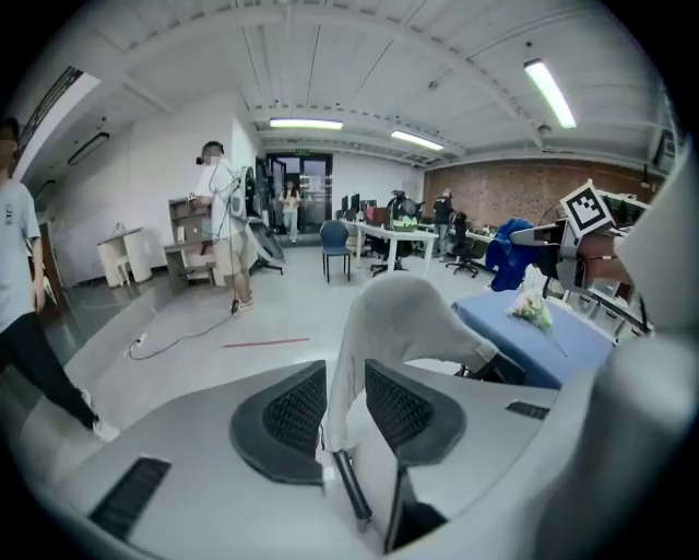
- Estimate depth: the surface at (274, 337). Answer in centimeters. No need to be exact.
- 131 cm.
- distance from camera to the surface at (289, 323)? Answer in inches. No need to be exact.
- 59 in.
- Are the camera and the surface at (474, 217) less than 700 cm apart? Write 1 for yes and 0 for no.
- 1
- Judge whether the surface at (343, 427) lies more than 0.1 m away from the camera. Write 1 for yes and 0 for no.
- 1
